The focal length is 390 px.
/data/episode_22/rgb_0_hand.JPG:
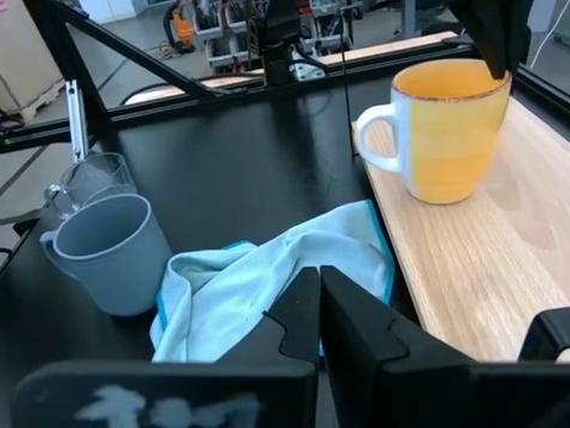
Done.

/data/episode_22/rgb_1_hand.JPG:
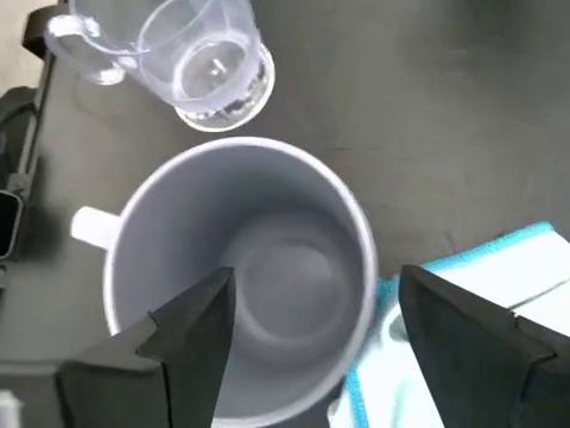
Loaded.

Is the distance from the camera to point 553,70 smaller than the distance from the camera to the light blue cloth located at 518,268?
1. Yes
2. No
2.
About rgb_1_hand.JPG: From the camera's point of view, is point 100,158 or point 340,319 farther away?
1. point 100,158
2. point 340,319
1.
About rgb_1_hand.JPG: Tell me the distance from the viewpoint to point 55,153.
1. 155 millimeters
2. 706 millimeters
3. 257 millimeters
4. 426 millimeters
3.
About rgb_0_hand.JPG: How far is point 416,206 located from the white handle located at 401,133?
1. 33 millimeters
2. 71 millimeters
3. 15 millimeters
2.
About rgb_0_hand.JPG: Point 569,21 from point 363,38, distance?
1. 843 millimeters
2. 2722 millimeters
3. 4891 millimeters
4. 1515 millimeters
4.
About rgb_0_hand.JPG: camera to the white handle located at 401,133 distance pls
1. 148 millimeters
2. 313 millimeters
2.
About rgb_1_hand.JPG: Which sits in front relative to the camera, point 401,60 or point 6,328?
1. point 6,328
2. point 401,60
2.
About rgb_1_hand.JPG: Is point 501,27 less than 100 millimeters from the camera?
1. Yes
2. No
2.
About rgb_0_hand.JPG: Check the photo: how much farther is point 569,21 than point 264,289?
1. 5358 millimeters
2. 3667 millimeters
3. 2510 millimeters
3.
